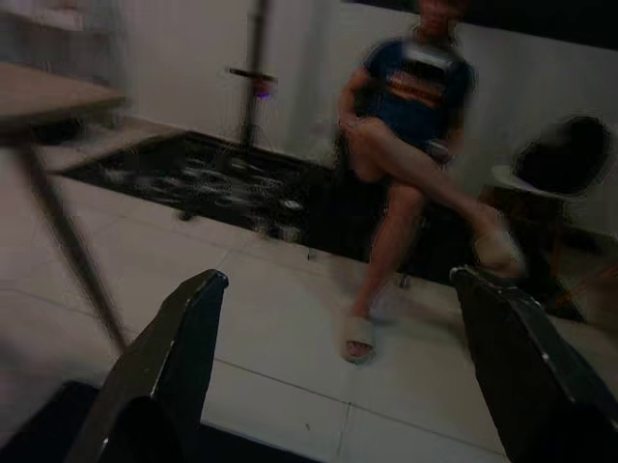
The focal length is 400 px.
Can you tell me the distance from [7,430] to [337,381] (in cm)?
77.2

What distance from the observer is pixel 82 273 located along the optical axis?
838 millimetres

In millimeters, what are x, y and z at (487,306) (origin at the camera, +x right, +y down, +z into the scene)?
(41, 18, 91)

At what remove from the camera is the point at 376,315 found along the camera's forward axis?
1.349m

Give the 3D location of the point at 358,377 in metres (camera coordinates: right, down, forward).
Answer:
(0.132, 0.420, 1.107)

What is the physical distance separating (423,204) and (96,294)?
88.7 cm

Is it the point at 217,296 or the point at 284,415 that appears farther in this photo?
the point at 284,415

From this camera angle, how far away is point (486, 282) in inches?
3.71

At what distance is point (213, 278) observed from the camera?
0.104m

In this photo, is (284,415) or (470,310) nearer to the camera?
(470,310)

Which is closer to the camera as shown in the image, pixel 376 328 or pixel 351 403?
pixel 351 403

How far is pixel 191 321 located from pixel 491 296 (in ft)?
0.219

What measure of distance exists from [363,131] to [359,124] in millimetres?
36

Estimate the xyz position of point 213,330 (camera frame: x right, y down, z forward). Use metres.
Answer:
(-0.024, 0.025, 0.096)

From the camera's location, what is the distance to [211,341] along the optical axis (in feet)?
0.307

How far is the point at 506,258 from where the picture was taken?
1044mm

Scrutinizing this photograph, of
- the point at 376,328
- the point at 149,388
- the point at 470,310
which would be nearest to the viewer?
the point at 149,388

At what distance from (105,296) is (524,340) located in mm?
974

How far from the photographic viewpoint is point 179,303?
3.39 inches

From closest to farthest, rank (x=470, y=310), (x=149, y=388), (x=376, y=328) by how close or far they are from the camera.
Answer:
(x=149, y=388) → (x=470, y=310) → (x=376, y=328)

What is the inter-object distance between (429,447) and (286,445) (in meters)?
0.352

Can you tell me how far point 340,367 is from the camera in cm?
112.8

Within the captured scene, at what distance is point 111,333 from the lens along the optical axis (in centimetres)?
93.1
